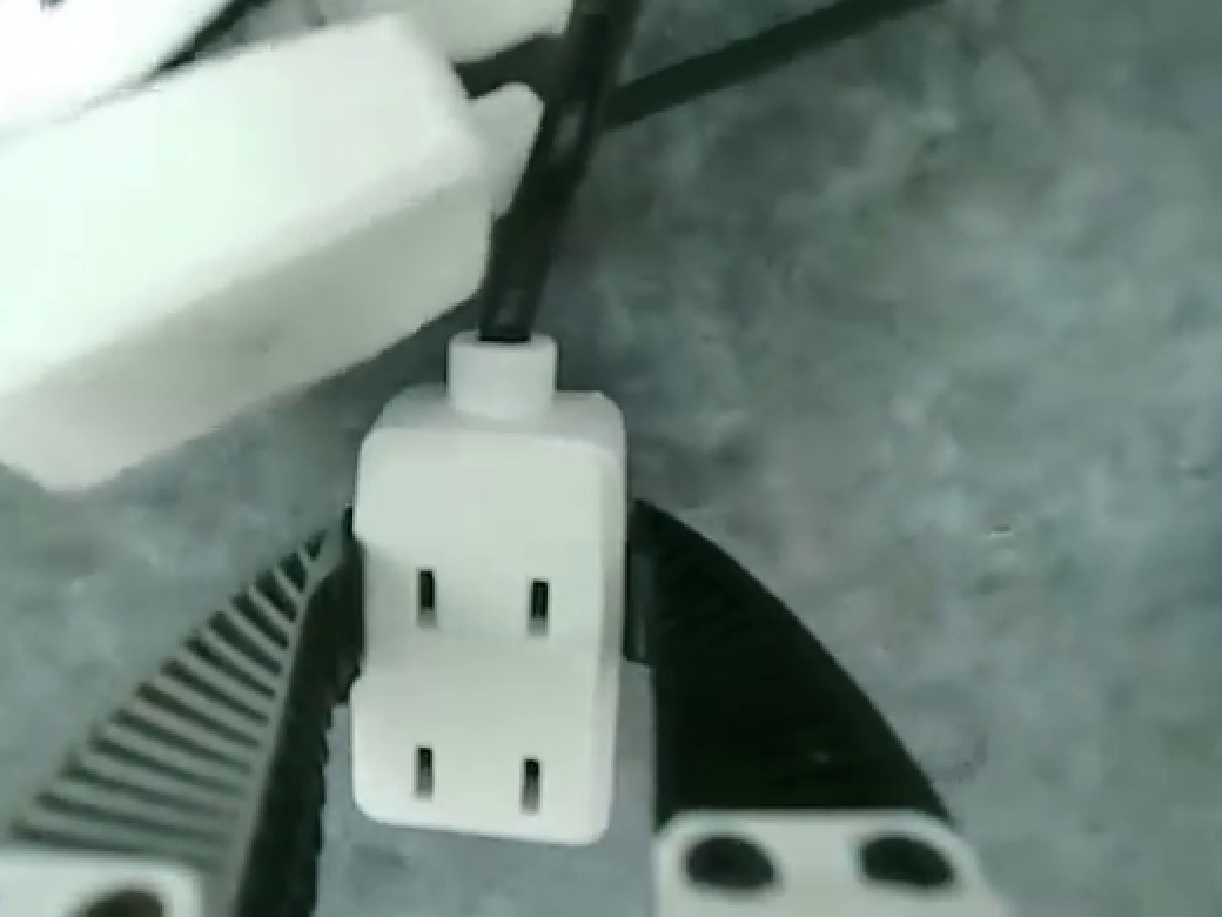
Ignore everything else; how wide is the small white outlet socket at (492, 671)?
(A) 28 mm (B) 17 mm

(A)

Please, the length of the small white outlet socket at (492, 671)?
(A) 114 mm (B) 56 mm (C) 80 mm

(B)

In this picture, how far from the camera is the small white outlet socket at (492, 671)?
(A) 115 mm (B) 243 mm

(A)

